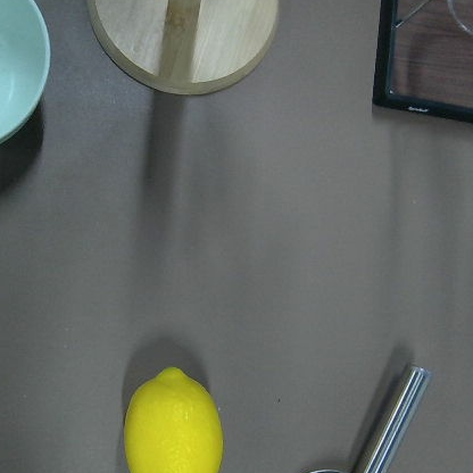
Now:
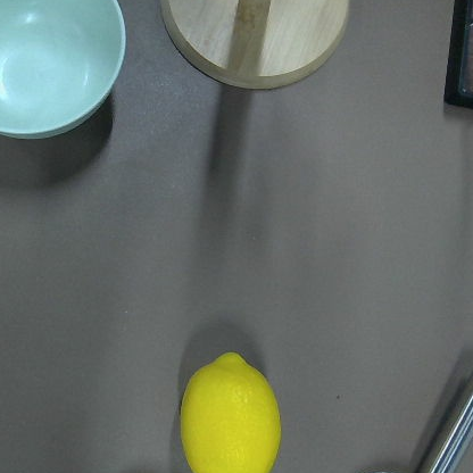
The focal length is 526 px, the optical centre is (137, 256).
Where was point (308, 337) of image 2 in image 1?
[248, 343]
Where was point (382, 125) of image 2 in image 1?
[314, 128]
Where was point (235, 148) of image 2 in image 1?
[170, 156]
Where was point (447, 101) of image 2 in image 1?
[375, 103]
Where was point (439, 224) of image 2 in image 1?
[370, 225]
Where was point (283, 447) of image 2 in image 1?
[228, 453]
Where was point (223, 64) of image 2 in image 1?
[154, 70]
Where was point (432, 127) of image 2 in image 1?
[362, 129]
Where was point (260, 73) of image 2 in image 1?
[193, 79]
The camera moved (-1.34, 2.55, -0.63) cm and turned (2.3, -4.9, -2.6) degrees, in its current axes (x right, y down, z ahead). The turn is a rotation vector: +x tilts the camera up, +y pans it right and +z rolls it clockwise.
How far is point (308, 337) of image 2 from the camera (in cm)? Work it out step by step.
Same point in image 1: (248, 343)
Lens distortion: small
Without the rotation = (248, 343) rotated by (-2.3, 4.9, 2.6) degrees = (292, 373)
Parallax in y = 373 − 337 = 36 px
Pixels from centre = 373 − 256 = 117 px
Depth = (focal length × move down − pixels from centre × move ahead) / parallax = (526 × 2.55 − 117 × (-0.63)) / 36 = (1341.3 − (-73.71)) / 36 = 1415.01 / 36 = 39.3 cm
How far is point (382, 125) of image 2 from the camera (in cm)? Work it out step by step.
Same point in image 1: (314, 128)
Lens distortion: small
Without the rotation = (314, 128) rotated by (-2.3, 4.9, 2.6) degrees = (369, 156)
Parallax in y = 156 − 125 = 31 px
Pixels from centre = 156 − 256 = -100 px
Depth = (focal length × move down − pixels from centre × move ahead) / parallax = (526 × 2.55 − (-100) × (-0.63)) / 31 = (1341.3 − 63) / 31 = 1278.3 / 31 = 41.2 cm
